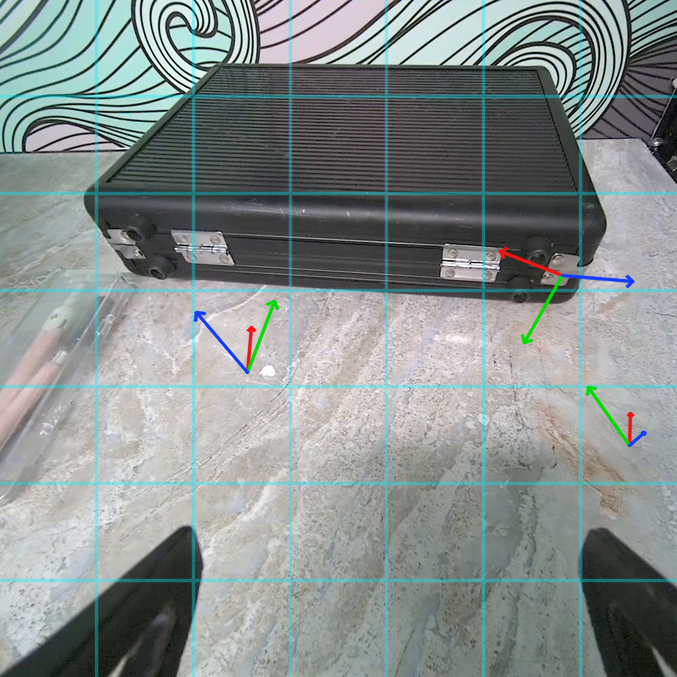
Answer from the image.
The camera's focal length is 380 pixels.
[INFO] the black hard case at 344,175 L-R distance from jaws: 1.1 inches left
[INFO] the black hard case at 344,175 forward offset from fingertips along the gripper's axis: 7.4 inches
